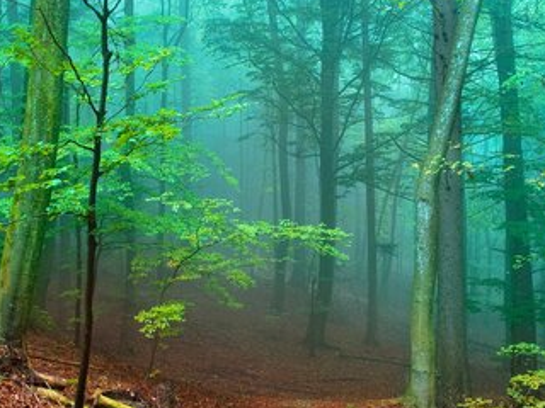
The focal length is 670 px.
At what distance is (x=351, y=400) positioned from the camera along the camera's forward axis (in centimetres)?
1445

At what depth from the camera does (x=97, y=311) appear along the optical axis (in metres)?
19.2

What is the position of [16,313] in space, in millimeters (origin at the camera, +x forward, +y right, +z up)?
(8349, -3349, -1440)

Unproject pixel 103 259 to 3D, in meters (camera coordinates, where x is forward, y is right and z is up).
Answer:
(27.30, -7.11, -2.32)

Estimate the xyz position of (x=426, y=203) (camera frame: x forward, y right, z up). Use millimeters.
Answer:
(11088, 2408, 7)

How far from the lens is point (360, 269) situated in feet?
124

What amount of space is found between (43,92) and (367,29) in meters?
14.3

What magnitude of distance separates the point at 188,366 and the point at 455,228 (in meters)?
7.41

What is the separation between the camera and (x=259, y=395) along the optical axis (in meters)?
14.1

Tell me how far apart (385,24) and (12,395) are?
16609mm

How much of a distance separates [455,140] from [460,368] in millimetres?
3972

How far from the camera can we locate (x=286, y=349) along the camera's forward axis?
2061cm

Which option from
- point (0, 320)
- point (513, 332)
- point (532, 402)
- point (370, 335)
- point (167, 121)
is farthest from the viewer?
point (370, 335)

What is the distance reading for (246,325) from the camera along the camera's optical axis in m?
22.9

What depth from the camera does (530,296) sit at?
17251 mm

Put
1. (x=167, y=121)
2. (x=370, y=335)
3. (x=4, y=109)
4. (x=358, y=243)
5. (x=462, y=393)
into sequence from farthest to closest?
(x=358, y=243)
(x=370, y=335)
(x=4, y=109)
(x=462, y=393)
(x=167, y=121)

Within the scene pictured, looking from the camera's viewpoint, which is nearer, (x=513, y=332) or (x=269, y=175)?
(x=513, y=332)

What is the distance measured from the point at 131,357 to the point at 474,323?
2393 cm

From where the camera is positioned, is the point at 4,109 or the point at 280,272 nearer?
the point at 4,109

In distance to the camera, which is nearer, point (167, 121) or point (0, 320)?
point (167, 121)

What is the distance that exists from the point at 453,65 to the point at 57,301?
42.4 ft

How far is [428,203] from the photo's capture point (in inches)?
436

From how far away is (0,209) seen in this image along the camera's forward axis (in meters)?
10.1
